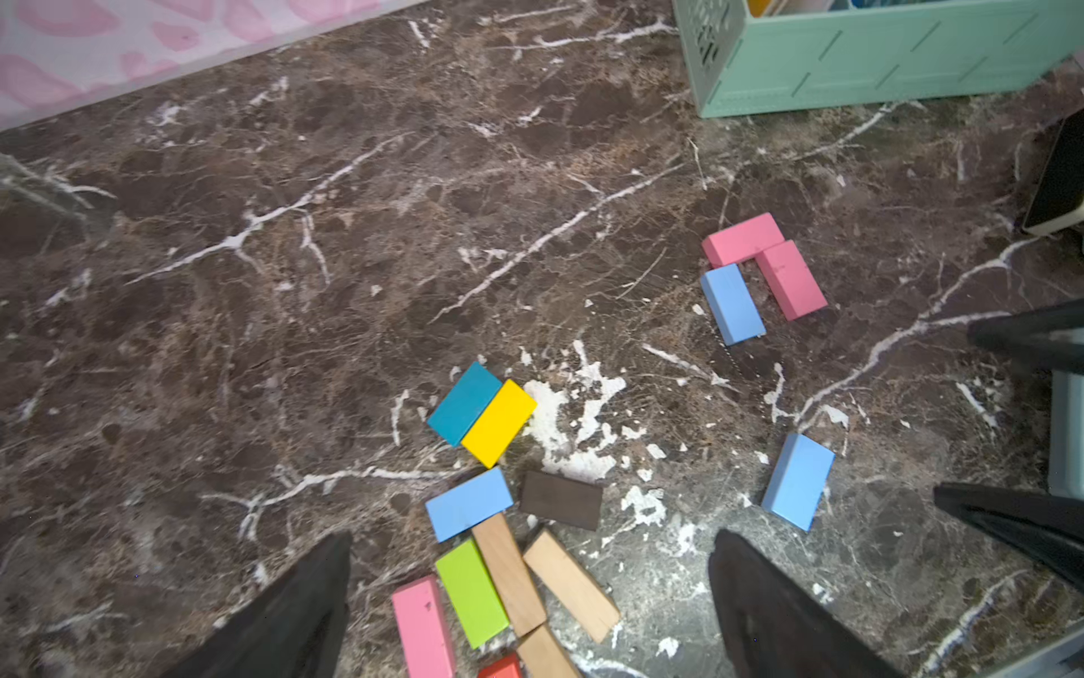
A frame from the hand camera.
### How wide is the green block at pixel 470,592 from the gripper's point of view in meters?
0.032 meters

### What length does the dark brown block at pixel 562,500 have in meters?
0.062 meters

### please estimate depth for the dark brown block at pixel 562,500
(in meters)
0.284 meters

### What is the distance between the yellow block at pixel 499,423 and the light blue block at pixel 468,504, measured point to point in meters?
0.060 meters

